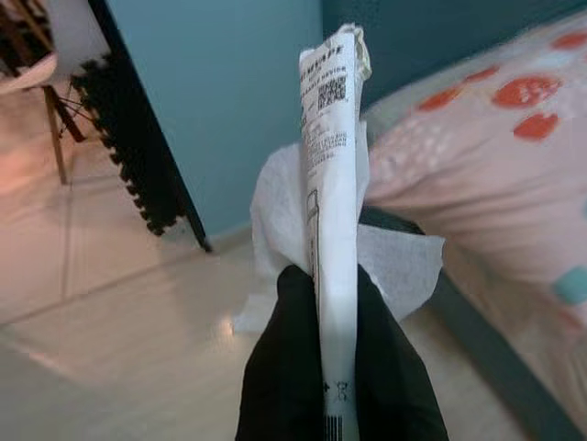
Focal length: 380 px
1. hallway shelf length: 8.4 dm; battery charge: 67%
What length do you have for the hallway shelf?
8.4 dm
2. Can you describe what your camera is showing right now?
Two black gripper fingers are around a long white printed wrapper, with a white tissue behind it, a pale floor below, a blue surface beyond and pink patterned fabric on the right.
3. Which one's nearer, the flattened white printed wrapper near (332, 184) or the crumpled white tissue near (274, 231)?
The flattened white printed wrapper.
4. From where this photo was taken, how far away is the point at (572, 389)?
Approximately 51.4 centimeters.
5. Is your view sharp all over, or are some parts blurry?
Some parts are blurry, especially the floor and the patterned fabric on the right.
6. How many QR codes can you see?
One
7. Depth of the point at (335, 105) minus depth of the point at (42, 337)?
Approximately -88.9 centimeters.
